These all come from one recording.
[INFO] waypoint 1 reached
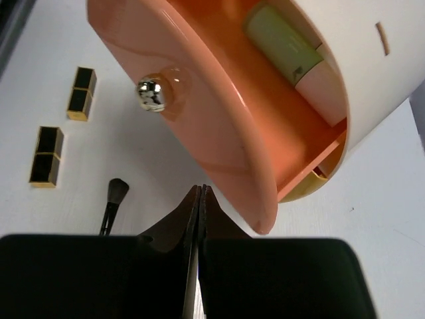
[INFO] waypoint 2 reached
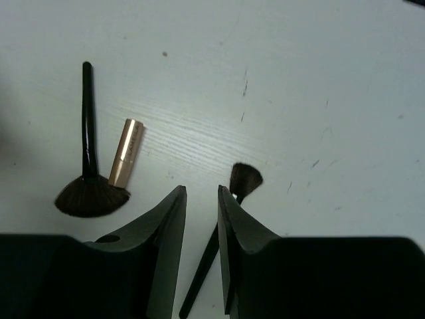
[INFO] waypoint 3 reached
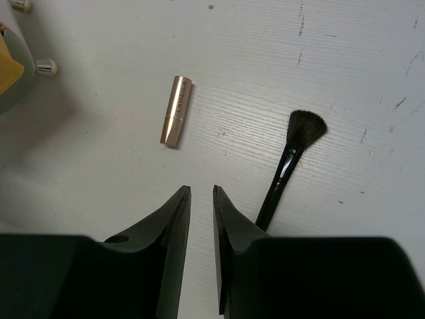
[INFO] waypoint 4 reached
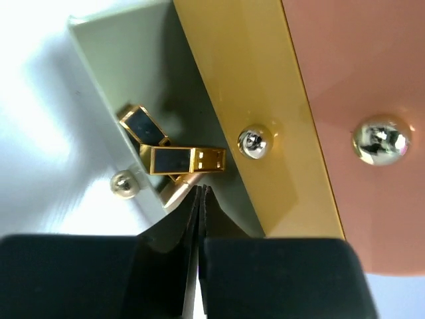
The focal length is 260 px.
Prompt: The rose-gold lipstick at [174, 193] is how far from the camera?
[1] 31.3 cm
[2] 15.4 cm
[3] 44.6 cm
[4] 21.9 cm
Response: [4] 21.9 cm

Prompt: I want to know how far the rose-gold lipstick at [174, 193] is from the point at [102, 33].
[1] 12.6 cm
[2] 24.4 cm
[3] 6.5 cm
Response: [1] 12.6 cm

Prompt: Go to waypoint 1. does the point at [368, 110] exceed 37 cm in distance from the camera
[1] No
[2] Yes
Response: [1] No

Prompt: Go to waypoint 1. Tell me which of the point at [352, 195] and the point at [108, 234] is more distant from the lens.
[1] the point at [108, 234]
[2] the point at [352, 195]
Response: [2] the point at [352, 195]

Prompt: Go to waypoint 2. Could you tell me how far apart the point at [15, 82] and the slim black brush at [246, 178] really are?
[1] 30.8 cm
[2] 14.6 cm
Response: [1] 30.8 cm

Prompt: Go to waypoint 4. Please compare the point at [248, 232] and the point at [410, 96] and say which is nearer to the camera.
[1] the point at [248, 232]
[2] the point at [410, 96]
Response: [2] the point at [410, 96]

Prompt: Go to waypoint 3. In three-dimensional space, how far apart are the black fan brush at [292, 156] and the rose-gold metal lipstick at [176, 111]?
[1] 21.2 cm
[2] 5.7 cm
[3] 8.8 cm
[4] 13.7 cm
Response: [4] 13.7 cm

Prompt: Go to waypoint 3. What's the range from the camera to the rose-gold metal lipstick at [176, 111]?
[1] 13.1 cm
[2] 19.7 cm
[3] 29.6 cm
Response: [3] 29.6 cm

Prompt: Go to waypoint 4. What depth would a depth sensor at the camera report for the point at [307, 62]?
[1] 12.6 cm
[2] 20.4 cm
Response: [1] 12.6 cm

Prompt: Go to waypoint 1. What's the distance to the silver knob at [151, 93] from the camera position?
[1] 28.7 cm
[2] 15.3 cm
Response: [2] 15.3 cm

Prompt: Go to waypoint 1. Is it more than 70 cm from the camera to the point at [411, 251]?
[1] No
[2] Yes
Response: [1] No

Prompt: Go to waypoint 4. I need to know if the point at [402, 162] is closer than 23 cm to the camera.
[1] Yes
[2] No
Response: [1] Yes

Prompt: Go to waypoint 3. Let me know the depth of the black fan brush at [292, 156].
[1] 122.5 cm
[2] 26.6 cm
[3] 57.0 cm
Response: [2] 26.6 cm

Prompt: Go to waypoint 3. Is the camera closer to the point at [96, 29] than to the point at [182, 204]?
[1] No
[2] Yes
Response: [1] No

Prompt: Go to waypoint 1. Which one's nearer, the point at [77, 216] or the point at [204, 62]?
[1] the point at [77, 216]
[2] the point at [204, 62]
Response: [2] the point at [204, 62]

